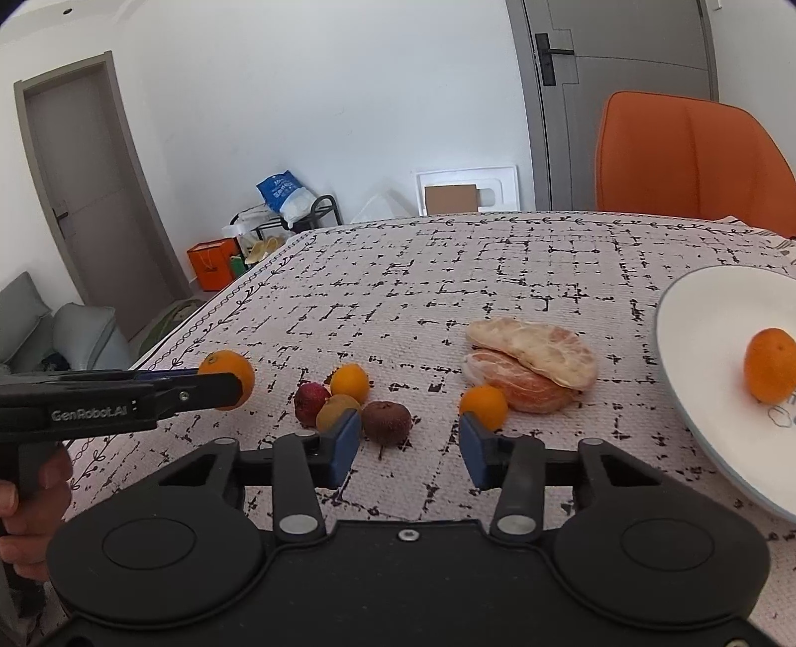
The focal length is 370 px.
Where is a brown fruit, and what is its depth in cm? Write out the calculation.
Position in the image: (386, 422)
Edge pixels: (387, 402), (387, 444)
Size in the image = 444 - 402 = 42 px
Actual size ≈ 2.2 cm
Depth = focal length * actual size / size in the image = 370 * 2.2 / 42 = 19.4 cm
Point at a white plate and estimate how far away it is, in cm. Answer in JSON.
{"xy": [697, 378], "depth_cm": 15.8}
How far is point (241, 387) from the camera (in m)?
0.179
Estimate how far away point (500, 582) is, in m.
0.043
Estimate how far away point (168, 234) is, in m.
2.232
